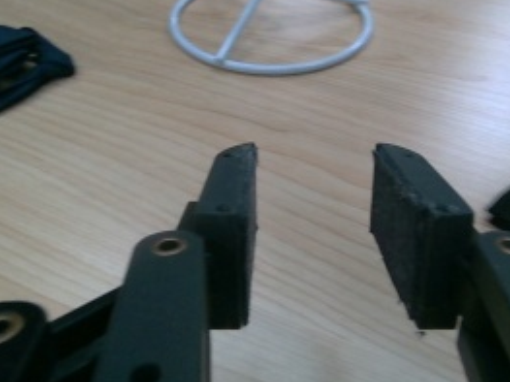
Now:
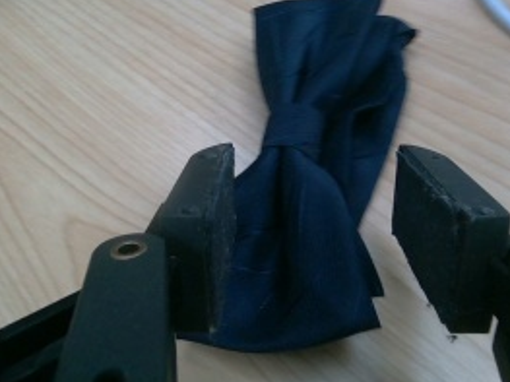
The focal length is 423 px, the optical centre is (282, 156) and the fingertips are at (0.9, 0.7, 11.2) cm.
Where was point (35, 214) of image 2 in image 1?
out of view
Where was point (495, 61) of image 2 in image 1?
[172, 69]
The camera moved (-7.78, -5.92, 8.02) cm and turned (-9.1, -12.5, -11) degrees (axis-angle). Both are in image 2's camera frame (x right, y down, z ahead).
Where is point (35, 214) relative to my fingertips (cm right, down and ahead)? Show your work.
Same point in image 1: out of view, so can't triangulate
Estimated depth ~ 12.8 cm
Right of the camera = (x - centre x) * depth / focal length = (35 - 282) * 12.8 / 423 = -7.5 cm
Down from the camera = (y - centre y) * depth / focal length = (214 - 156) * 12.8 / 423 = 1.8 cm
Offset = (right, down, depth) - fingertips = (-7.5, 1.8, 12.8) - (0.9, 0.7, 11.2) = (-8.4, 1.1, 1.6) cm
Would the fingertips close on that exact spot? no
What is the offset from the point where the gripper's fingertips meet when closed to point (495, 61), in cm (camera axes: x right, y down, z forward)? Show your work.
Same point in image 1: (172, 69)
Lens distortion: small
With the camera's turn undone = (172, 69) rotated by (9.1, 12.5, 11) degrees = (289, -12)
Shift in x = 289 - 495 = -206 px
Pixels from centre = 289 - 282 = 7 px
Depth = (focal length * move right - pixels from centre * move ahead) / shift = (423 * (-7.78) - 7 * 8.02) / (-206) = (-3290.94 - 56.14) / (-206) = -3347.08 / (-206) = 16.2 cm
Right of the camera = (x - centre x) * depth / focal length = (495 - 282) * 16.2 / 423 = 8.2 cm
Down from the camera = (y - centre y) * depth / focal length = (61 - 156) * 16.2 / 423 = -3.6 cm
Offset = (right, down, depth) - fingertips = (8.2, -3.6, 16.2) - (0.9, 0.7, 11.2) = (7.3, -4.3, 5.0) cm
Would the fingertips close on that exact spot? no
